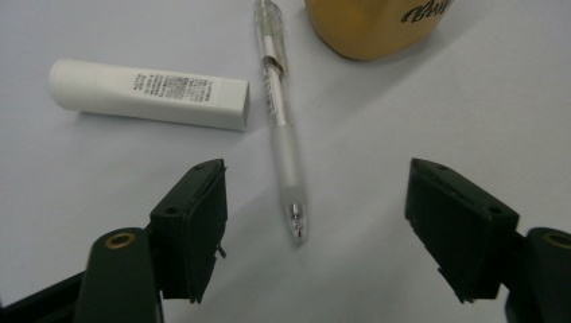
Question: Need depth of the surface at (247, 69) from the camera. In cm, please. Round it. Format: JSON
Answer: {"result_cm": 17}

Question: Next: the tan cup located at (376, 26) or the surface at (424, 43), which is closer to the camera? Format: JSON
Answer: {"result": "tan cup located at (376, 26)"}

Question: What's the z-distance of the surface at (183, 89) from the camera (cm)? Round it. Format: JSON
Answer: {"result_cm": 13}

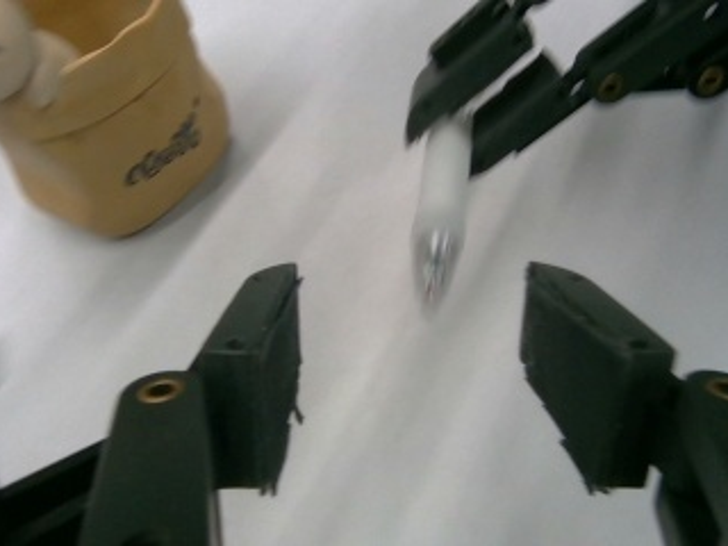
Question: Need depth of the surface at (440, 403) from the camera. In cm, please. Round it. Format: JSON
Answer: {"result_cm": 18}

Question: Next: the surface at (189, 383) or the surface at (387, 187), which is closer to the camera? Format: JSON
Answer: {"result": "surface at (189, 383)"}

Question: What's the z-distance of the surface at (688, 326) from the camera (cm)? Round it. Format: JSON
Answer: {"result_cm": 19}

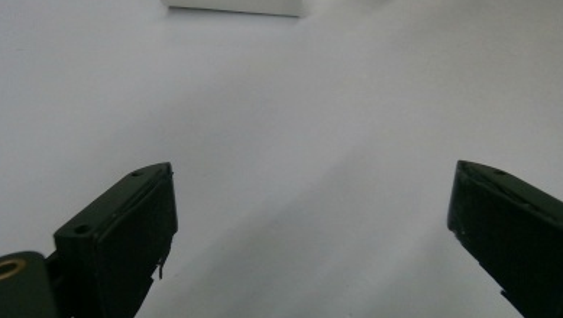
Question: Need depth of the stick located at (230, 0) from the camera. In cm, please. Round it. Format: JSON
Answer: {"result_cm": 19}

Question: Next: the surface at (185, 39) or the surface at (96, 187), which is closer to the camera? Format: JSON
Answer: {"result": "surface at (96, 187)"}

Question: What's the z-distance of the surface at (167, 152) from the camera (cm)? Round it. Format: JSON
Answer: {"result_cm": 16}

